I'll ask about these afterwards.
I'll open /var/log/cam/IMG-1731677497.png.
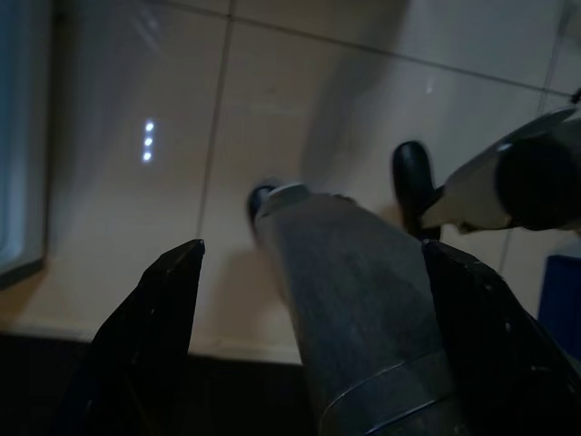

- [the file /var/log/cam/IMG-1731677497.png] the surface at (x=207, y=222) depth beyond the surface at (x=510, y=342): 0.551 m
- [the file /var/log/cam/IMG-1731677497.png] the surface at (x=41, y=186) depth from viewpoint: 0.562 m
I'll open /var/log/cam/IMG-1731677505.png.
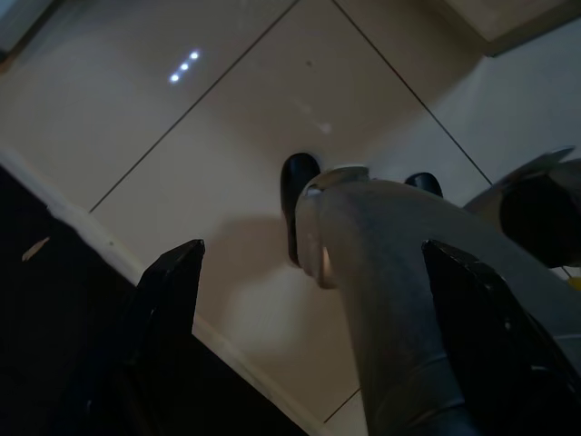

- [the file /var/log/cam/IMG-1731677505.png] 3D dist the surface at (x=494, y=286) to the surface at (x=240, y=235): 0.583 m
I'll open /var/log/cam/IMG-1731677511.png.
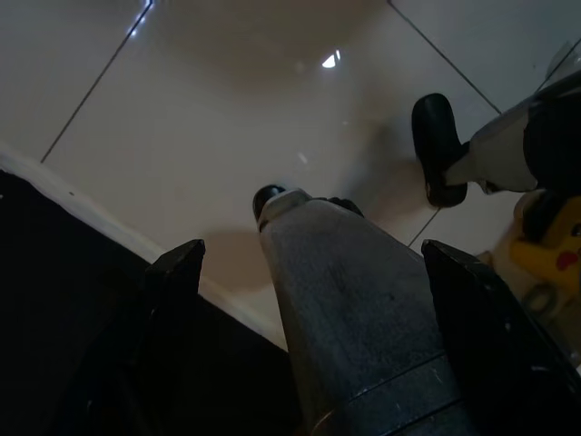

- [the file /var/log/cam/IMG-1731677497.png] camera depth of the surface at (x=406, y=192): 0.597 m
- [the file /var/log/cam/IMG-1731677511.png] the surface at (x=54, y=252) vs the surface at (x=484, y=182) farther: The surface at (x=54, y=252)
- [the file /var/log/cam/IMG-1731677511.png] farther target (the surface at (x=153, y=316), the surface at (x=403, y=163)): The surface at (x=403, y=163)
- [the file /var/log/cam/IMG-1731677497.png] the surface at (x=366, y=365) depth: 0.104 m
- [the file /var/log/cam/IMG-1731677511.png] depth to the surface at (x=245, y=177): 0.612 m
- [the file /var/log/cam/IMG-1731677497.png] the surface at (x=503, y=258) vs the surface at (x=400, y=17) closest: The surface at (x=400, y=17)
